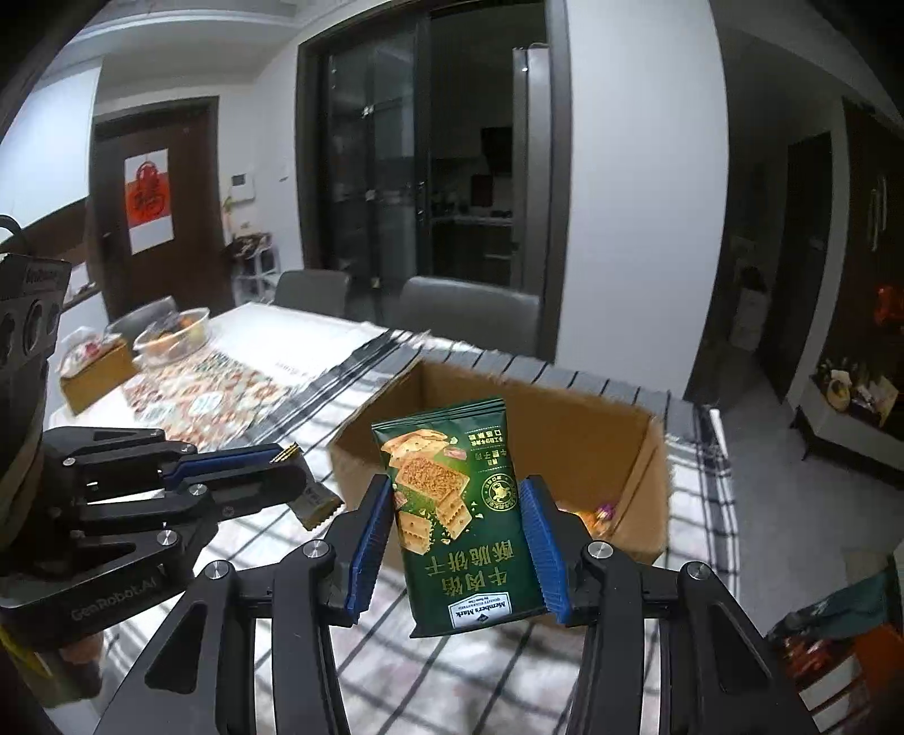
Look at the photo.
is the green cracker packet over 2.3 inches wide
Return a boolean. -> False
